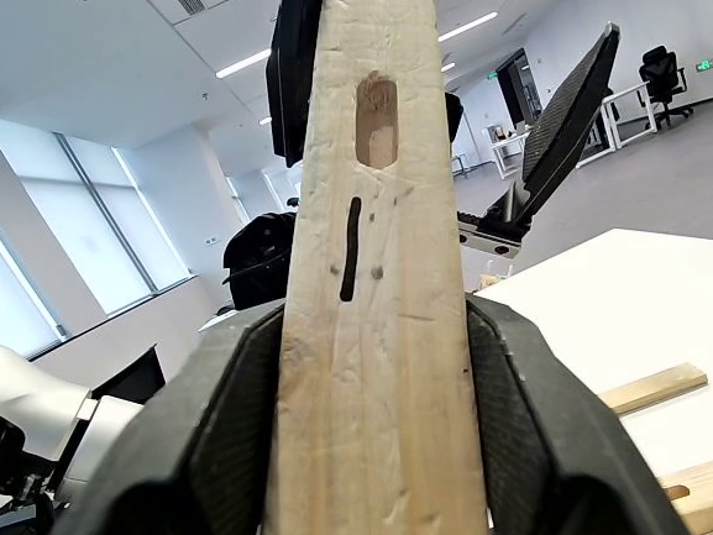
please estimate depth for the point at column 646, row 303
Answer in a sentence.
Relative to the camera, the point at column 646, row 303 sits at a depth of 49cm.
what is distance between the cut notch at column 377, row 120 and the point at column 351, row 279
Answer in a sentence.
Between the cut notch at column 377, row 120 and the point at column 351, row 279, the distance is 5cm.
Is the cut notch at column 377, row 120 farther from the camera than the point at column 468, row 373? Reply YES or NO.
YES
